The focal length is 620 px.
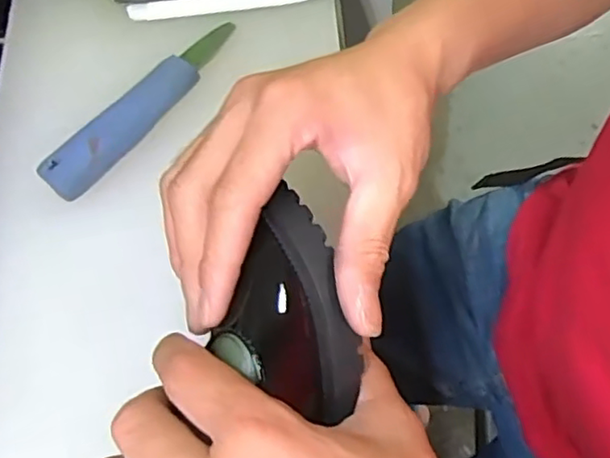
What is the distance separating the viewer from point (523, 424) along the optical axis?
45.1 centimetres

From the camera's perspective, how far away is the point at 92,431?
37.7 centimetres

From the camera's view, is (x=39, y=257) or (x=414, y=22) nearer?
(x=414, y=22)

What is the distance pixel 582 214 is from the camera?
0.942 feet

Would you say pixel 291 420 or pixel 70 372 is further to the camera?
pixel 70 372

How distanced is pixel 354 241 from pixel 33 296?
21.8 cm

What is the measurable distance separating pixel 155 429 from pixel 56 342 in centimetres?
17.7

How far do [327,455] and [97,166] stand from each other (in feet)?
0.81

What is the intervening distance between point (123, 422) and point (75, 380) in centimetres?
16.0

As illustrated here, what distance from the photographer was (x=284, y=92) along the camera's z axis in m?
0.26

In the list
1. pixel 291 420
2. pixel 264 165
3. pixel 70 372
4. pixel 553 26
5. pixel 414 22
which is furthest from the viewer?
pixel 70 372

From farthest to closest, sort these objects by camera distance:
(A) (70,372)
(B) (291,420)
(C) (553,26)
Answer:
1. (A) (70,372)
2. (C) (553,26)
3. (B) (291,420)

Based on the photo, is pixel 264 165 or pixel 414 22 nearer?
pixel 264 165

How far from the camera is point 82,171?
1.265ft

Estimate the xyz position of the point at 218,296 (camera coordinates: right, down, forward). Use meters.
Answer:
(-0.035, 0.027, 0.257)

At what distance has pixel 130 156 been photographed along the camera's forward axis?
15.45 inches

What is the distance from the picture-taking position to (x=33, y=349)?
1.240 feet

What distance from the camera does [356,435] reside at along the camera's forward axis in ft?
0.75

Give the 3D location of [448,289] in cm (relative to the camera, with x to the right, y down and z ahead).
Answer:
(12.2, 5.1, 52.0)

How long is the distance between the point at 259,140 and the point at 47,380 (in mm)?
220

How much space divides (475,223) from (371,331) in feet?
1.04

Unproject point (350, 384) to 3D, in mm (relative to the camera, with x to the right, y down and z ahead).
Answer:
(20, 65, 261)

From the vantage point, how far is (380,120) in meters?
0.27
